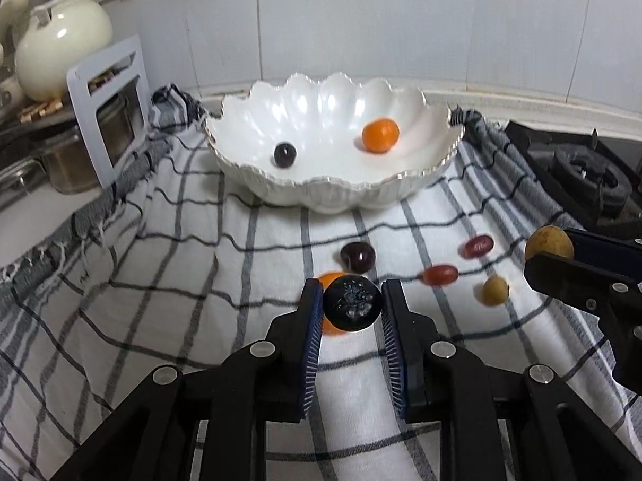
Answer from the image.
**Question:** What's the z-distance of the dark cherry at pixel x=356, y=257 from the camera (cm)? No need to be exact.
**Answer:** 25 cm

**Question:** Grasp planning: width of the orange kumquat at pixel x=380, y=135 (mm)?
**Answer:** 47 mm

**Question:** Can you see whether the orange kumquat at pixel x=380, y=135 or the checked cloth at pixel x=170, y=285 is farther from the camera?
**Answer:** The orange kumquat

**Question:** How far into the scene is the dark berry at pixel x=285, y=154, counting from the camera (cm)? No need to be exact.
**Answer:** 36 cm

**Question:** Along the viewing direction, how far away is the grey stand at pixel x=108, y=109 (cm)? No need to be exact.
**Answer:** 32 cm

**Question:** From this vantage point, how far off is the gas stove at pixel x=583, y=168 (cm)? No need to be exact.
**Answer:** 34 cm

